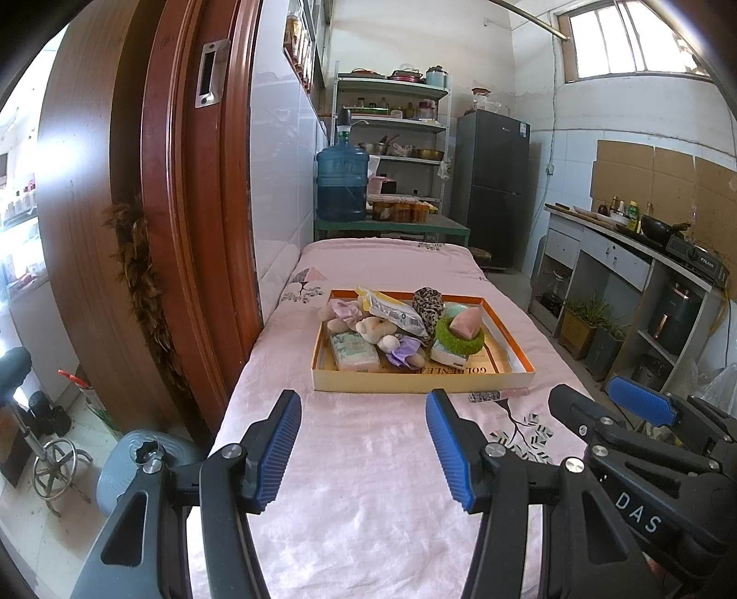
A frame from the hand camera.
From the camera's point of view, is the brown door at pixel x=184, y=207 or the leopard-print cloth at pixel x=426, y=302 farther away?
the leopard-print cloth
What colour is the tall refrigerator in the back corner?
Dark grey
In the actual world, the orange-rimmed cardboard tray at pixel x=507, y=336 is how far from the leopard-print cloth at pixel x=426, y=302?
roughly 14.6 cm
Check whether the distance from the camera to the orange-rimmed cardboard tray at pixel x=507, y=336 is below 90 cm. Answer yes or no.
yes
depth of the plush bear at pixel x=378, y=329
roughly 37.6 cm
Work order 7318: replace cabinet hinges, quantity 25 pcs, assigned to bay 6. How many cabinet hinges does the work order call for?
25 pcs
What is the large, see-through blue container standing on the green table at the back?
A water jug
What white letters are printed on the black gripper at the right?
DAS
